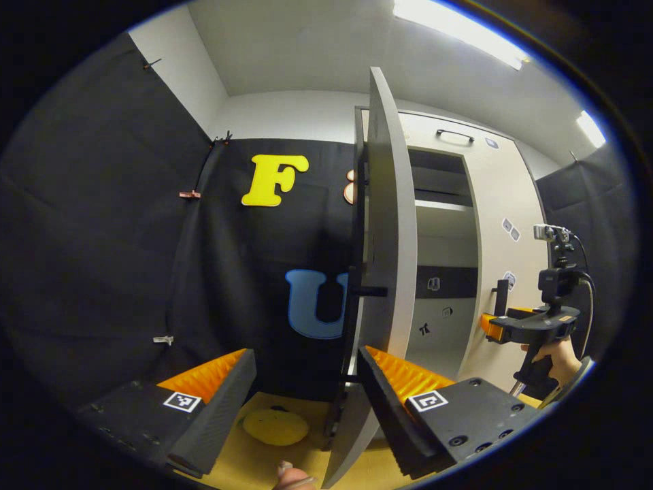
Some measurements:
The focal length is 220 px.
Who is nearer to the camera, the spot at (450, 177) or the spot at (252, 185)?
The spot at (450, 177)
From this vantage point, how far off is the spot at (290, 370)?
738 mm
What's the length of the vector from the spot at (252, 185) to the spot at (450, 177)?
840 mm
What depth does the camera see the spot at (144, 164) at?
594 mm
Estimate the distance between the camera and the spot at (157, 345).
633 mm
i need the depth for the spot at (152, 154)
622 mm
What's the camera depth reading for the spot at (254, 340)?
780 mm
